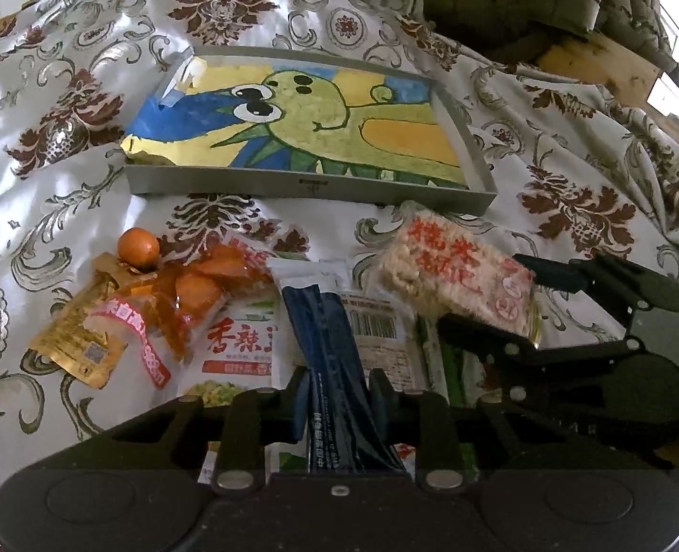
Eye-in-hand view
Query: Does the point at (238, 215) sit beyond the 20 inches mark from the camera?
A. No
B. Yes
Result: A
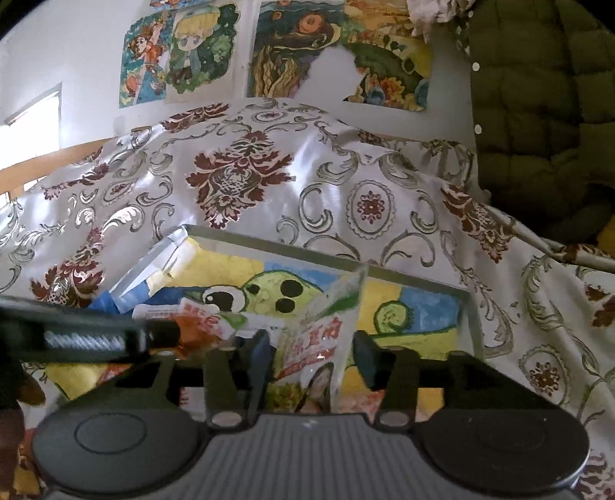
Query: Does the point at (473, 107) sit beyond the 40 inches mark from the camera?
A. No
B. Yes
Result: A
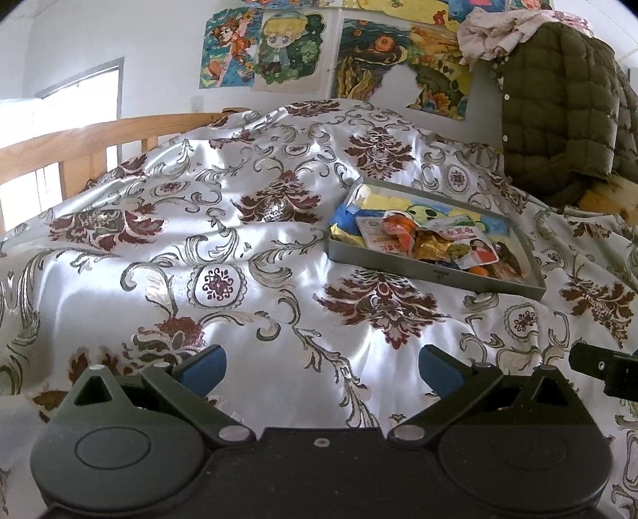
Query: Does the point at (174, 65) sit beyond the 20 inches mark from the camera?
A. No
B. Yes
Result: B
